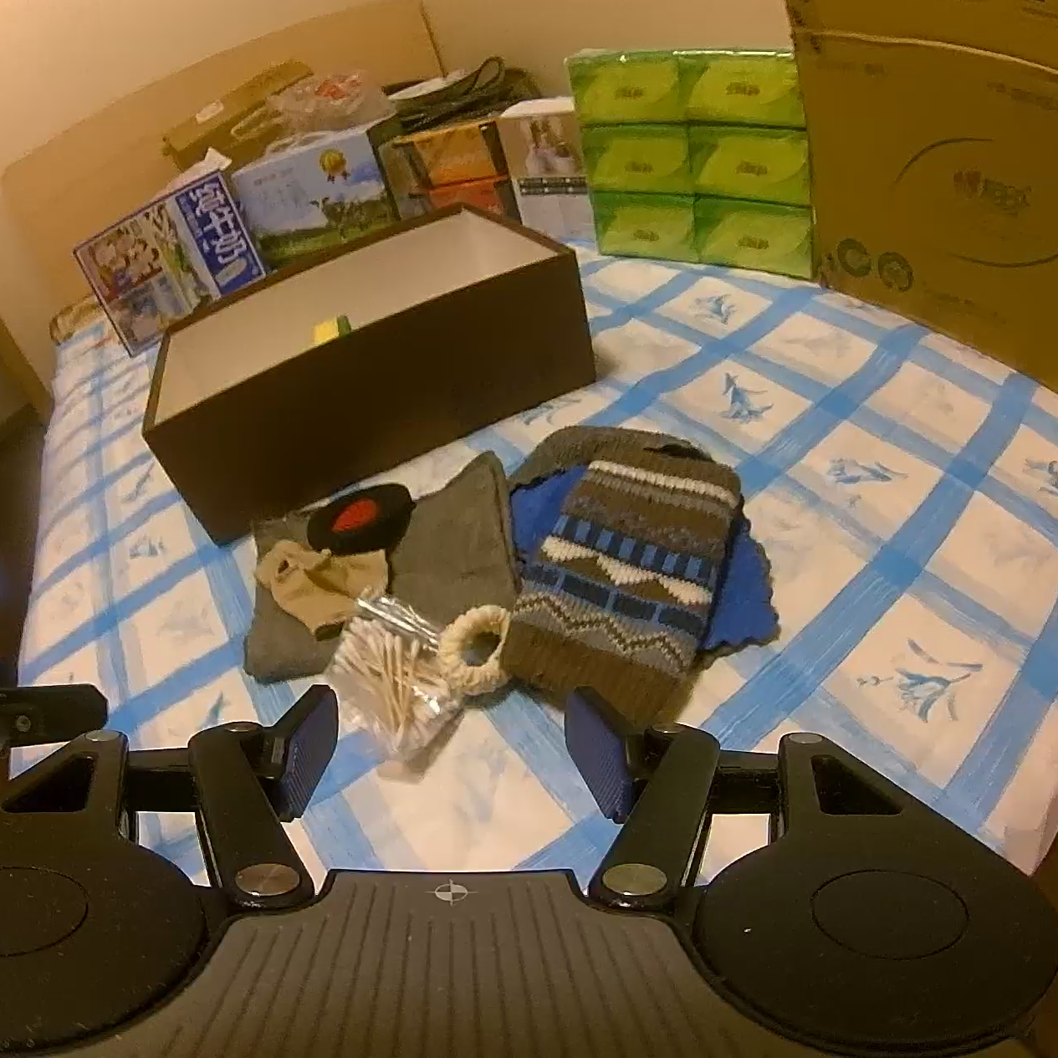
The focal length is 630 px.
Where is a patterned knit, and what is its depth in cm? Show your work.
Position in the image: (611, 610)
Endpoints: (540, 542), (711, 606)
Apparent size = √((711 − 540)² + (606 − 542)²) = 183 px
True size ≈ 9.4 cm
Depth = focal length × true size ÷ apparent size = 630 × 9.4 ÷ 183 = 32.4 cm
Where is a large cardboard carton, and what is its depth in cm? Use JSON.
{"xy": [918, 210], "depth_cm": 36.7}
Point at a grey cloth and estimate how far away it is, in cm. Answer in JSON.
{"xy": [453, 564], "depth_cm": 37.6}
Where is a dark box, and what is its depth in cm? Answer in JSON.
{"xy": [462, 308], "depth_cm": 42.0}
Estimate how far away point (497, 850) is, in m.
0.263
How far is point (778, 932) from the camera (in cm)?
4.5
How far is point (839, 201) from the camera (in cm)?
44.2
